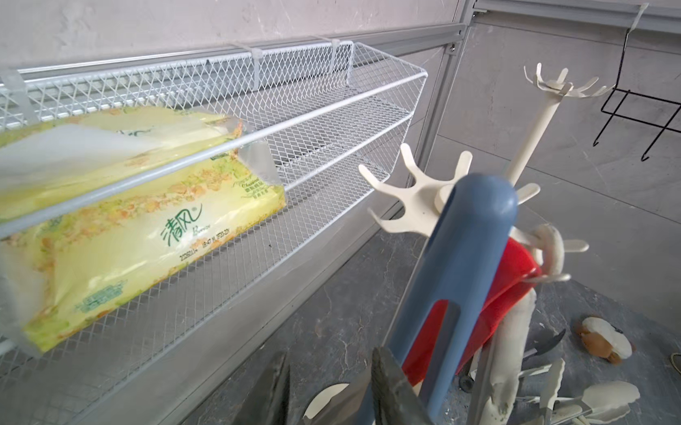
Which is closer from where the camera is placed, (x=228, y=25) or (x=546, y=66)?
(x=228, y=25)

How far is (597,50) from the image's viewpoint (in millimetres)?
519

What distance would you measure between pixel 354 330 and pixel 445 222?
467mm

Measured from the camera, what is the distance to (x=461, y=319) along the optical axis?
10.0cm

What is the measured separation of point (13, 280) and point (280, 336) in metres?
0.43

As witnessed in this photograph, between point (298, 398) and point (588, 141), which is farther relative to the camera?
point (588, 141)

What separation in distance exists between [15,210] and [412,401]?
0.14 meters

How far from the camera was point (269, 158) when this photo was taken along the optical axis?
17.8 centimetres

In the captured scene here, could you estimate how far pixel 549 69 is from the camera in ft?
1.87

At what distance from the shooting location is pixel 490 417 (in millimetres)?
154

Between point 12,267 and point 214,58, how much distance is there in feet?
0.58

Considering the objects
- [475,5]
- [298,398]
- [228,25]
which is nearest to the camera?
[228,25]

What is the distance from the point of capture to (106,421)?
0.997ft

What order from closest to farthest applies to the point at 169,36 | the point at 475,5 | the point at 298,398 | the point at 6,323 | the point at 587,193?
the point at 6,323 < the point at 169,36 < the point at 298,398 < the point at 475,5 < the point at 587,193

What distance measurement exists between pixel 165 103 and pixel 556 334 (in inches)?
26.61

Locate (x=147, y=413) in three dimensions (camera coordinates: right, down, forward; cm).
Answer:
(-25.7, 25.0, 35.0)

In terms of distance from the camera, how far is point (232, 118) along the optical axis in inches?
6.69

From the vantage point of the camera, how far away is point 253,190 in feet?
0.49

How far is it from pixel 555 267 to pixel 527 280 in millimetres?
19

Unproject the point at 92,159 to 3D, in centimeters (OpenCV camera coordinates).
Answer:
(-10.1, -2.0, 10.7)

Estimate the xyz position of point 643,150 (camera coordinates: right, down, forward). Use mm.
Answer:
(577, -111, 542)

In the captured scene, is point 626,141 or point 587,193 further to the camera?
point 587,193

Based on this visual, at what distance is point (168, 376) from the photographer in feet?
1.17
